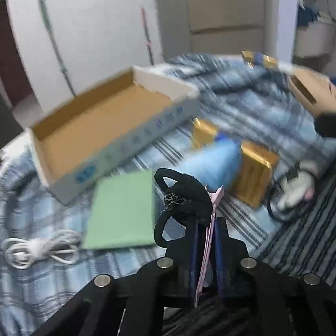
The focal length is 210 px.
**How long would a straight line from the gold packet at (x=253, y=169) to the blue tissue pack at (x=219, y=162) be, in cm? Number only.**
3.5

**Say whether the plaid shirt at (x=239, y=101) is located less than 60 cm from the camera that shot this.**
Yes

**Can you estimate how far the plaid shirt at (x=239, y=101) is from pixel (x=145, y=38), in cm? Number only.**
126.5

